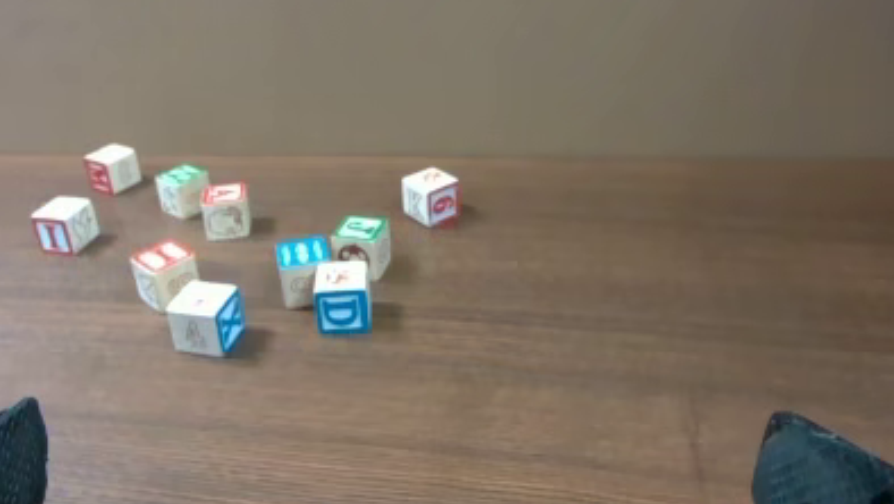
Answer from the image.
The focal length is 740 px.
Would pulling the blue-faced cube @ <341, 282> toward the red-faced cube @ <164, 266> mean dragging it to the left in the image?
yes
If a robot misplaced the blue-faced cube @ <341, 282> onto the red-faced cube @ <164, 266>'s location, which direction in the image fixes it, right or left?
right
